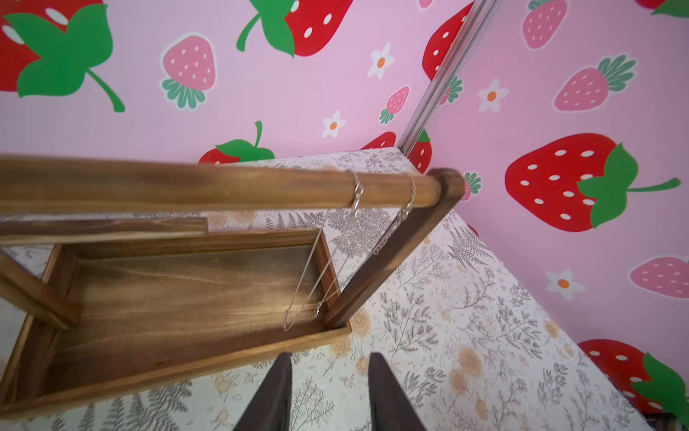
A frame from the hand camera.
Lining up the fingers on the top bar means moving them 6.3 centimeters left and 5.9 centimeters up.
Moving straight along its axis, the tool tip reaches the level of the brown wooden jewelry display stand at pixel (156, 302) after 14.1 centimeters.
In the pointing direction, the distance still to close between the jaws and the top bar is 1.6 centimeters.
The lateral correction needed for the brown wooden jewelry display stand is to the left.
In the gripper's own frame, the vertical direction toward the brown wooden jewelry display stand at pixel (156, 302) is down.
